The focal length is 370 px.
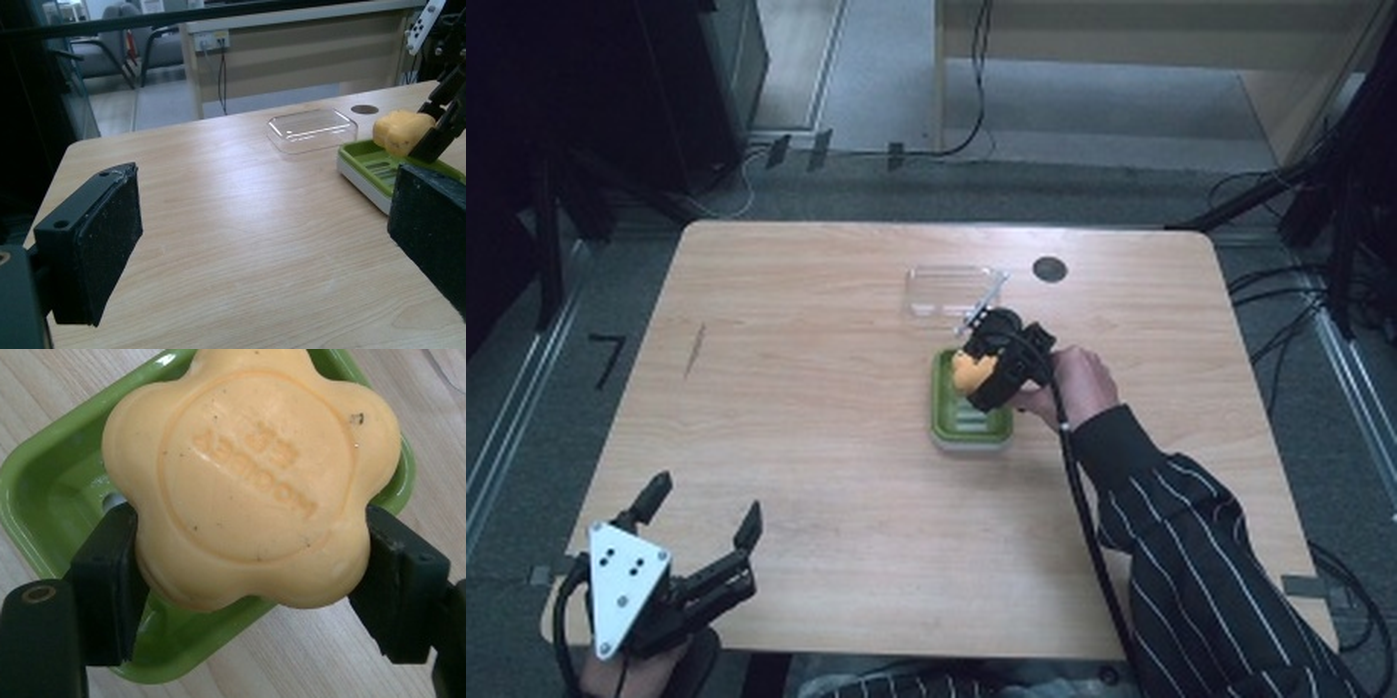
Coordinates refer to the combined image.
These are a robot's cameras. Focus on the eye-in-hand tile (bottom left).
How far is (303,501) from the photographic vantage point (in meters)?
0.068

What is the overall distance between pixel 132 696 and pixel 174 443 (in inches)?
4.98

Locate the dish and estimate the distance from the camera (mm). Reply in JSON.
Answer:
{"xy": [51, 490], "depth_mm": 128}

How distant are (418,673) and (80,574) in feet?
0.520

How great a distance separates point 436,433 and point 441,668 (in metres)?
0.134

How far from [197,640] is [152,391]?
8.0 cm

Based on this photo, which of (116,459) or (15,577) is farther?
(15,577)

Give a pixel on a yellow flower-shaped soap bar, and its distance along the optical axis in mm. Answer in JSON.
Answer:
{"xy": [250, 465], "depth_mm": 67}

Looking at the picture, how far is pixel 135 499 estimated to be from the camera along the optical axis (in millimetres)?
72

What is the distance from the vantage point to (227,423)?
0.216 ft

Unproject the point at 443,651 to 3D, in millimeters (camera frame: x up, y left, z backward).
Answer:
(-24, -39, -70)

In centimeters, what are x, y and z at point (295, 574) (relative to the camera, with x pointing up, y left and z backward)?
(-1.0, -1.2, -7.0)

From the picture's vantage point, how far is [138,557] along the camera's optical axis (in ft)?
0.254

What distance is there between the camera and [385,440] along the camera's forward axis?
73 mm

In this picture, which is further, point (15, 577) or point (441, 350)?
point (441, 350)

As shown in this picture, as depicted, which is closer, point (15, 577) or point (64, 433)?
point (64, 433)

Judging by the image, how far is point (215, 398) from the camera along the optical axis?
0.066 metres

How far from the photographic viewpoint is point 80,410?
11.2cm

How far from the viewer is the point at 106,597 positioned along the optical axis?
0.068 meters
